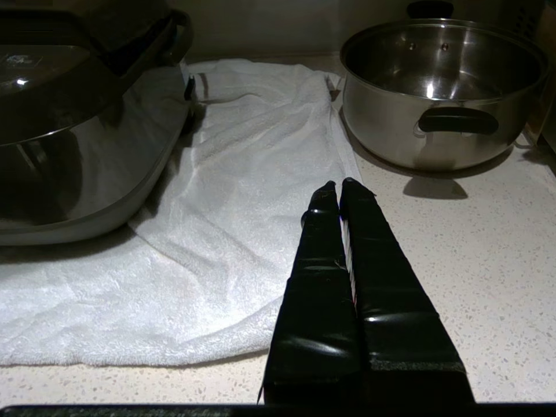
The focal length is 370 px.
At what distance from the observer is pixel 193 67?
0.674 meters

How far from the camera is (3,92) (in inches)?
11.45

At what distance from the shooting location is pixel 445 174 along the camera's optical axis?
18.58 inches

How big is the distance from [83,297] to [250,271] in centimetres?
16.3

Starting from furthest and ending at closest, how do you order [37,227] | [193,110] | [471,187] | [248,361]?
[193,110] → [471,187] → [37,227] → [248,361]

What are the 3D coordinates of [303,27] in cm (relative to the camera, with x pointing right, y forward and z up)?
(4.5, 66.5, 32.5)

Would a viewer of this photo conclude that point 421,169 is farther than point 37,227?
Yes

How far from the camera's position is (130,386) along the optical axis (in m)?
0.324

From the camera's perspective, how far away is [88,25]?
13.44 inches

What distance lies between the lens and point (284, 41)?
2.259ft

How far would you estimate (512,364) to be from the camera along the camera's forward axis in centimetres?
30.0

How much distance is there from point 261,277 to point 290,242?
52 mm

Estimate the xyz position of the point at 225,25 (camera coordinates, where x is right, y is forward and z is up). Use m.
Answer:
(-0.095, 0.679, 0.330)

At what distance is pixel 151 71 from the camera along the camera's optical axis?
0.411m

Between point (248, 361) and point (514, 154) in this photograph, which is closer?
point (248, 361)

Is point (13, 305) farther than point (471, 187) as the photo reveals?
No

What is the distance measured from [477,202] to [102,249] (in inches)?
17.16

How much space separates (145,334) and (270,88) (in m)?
0.437

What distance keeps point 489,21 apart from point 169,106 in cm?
55.8

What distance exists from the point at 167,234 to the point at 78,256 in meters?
0.095

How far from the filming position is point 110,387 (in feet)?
1.068

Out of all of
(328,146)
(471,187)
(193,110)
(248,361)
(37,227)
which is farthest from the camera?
(193,110)

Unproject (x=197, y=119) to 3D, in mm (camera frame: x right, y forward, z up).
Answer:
(-122, 572, 134)
